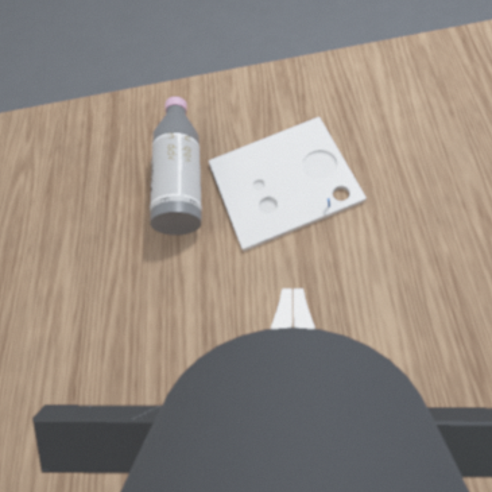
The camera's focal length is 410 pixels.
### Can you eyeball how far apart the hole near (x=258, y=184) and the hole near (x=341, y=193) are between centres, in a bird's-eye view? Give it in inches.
About 4.3 inches

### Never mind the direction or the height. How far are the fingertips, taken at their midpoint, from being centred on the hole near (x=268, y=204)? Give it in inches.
About 8.7 inches

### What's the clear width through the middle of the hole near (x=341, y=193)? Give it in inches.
About 0.9 inches

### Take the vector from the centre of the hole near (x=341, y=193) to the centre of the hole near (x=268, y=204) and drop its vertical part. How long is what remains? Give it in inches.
About 3.7 inches

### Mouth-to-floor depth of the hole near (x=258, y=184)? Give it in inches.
About 0.2 inches

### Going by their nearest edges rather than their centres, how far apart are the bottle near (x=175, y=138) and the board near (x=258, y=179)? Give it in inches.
About 0.6 inches

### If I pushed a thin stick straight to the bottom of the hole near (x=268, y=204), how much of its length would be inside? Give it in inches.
About 0.3 inches

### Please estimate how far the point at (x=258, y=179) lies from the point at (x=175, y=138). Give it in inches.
About 4.7 inches

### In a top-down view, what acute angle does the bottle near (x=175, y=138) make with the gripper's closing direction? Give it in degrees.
About 83 degrees

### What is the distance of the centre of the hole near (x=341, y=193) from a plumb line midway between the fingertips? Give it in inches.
About 8.9 inches

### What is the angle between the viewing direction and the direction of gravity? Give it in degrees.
About 27 degrees

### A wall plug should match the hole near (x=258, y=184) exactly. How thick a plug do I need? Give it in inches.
About 0.7 inches

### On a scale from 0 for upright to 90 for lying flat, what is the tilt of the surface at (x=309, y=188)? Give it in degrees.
About 90 degrees

